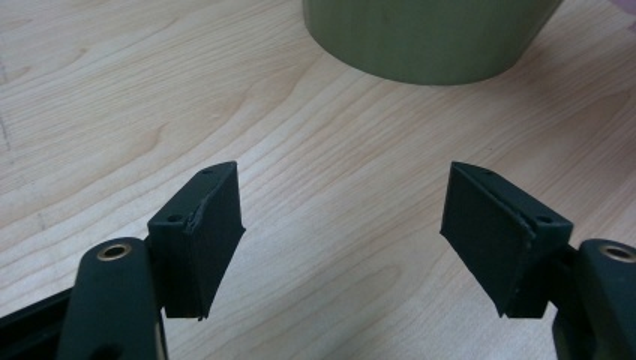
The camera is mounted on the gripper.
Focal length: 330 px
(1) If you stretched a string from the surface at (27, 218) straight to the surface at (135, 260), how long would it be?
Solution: Approx. 4.8 inches
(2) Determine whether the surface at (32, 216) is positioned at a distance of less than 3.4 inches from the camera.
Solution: No
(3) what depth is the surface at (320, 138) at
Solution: Approx. 6.8 inches
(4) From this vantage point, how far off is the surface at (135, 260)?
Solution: Approx. 2.6 inches
